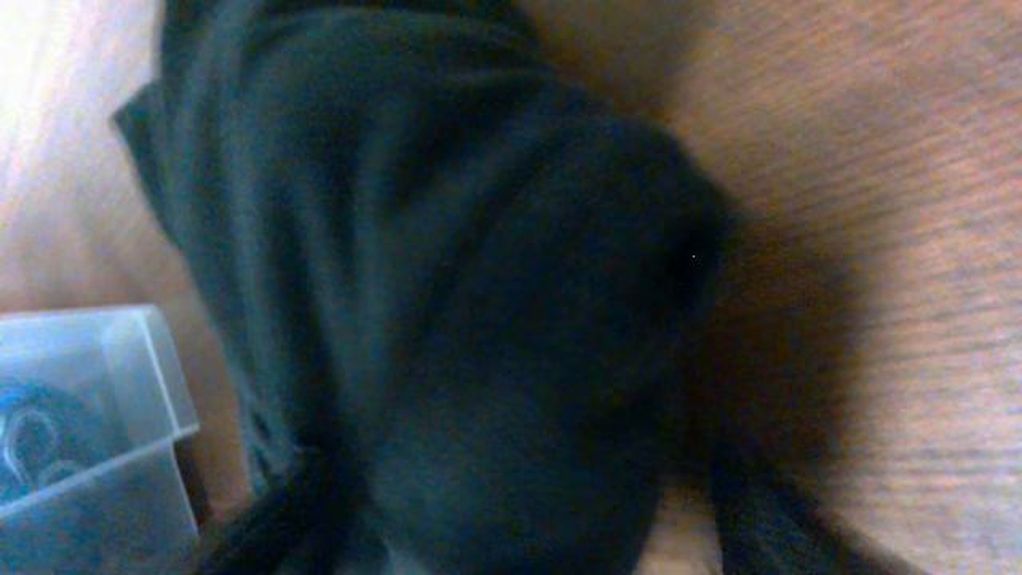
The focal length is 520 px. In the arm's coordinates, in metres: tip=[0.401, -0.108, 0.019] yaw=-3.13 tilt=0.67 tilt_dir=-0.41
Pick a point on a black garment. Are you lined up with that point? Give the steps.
Black garment: at (444, 232)
Going straight down, the gripper lands at: (505, 475)
Offset right in the image ~ 0.004 m
Offset up in the image ~ 0.045 m
Image right, in the arm's axes = (cos(yaw), sin(yaw)) = (cos(-3.13), sin(-3.13)) = (-1.000, -0.012)
Image up, in the arm's axes = (-sin(yaw), cos(yaw)) = (0.012, -1.000)
Move = offset right * image right + offset up * image up = 0.004 * (-1.000, -0.012) + 0.045 * (0.012, -1.000) = (-0.003, -0.045) m
New position = tip + move = (0.401, -0.108) + (-0.003, -0.045) = (0.398, -0.153) m
Length of the move = sqrt((-0.003)**2 + (-0.045)**2) = 0.045 m
Lined up (within 0.02 m)? 0.045 >= 0.02, so no
